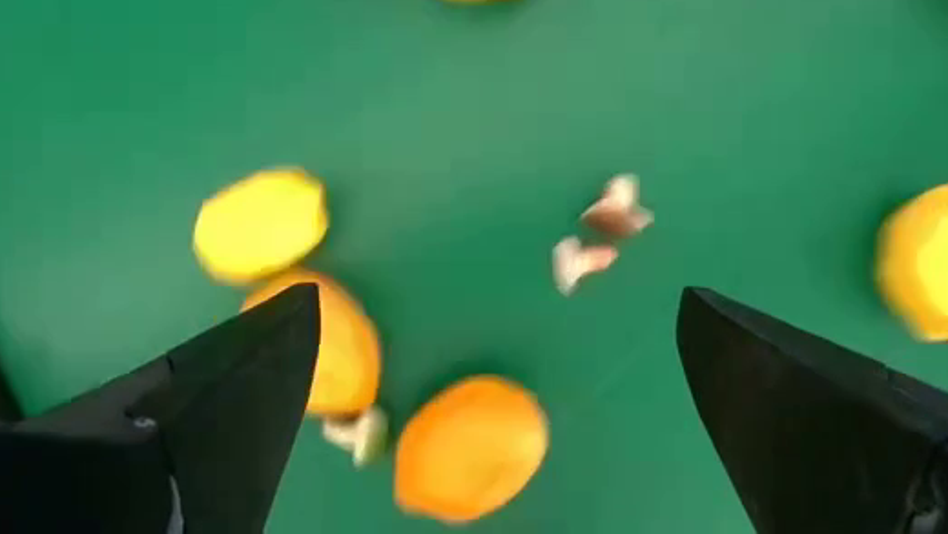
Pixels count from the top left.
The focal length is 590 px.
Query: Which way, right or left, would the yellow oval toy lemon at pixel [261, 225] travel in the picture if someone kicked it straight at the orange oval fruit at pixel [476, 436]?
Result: right
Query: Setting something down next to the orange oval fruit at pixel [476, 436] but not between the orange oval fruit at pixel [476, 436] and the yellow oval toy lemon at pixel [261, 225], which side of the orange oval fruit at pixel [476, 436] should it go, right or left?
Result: right
